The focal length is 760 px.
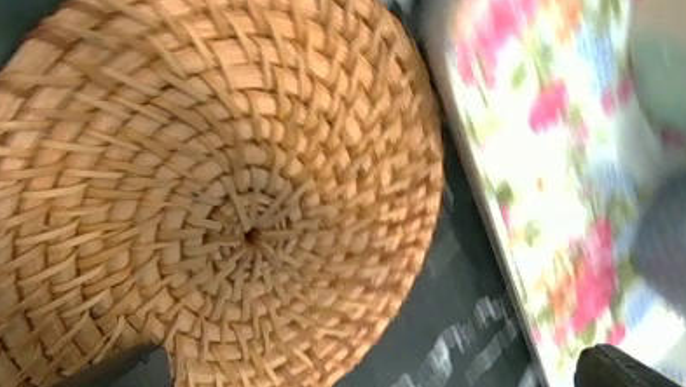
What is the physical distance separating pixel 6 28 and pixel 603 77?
15.3cm

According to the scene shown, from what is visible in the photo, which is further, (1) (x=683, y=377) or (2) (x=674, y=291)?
(1) (x=683, y=377)

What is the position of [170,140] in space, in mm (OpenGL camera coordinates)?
(-31, 9, -140)

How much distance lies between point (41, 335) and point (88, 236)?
20 mm

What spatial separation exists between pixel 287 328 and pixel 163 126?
0.180 feet

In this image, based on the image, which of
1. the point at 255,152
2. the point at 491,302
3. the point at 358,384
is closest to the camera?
the point at 255,152

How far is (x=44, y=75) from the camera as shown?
12.8cm

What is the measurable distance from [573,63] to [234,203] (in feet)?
0.341

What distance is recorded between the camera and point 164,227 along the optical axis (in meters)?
0.145

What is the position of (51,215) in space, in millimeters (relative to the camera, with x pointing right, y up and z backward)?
(-49, -4, -133)

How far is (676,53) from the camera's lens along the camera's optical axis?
0.651 feet

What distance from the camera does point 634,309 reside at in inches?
10.57

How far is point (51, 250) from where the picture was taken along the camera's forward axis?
5.29 inches

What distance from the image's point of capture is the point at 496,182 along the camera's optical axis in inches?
7.88

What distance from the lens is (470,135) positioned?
18.6 cm

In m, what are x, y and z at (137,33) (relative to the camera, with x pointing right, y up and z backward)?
(-0.034, 0.026, -0.133)

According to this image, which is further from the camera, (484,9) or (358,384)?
(358,384)

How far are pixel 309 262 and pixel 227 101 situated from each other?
1.63 inches

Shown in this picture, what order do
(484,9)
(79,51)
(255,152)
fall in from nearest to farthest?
1. (79,51)
2. (255,152)
3. (484,9)

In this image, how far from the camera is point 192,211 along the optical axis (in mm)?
147

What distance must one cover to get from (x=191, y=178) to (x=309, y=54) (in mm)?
33

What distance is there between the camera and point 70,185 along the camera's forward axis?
0.134m
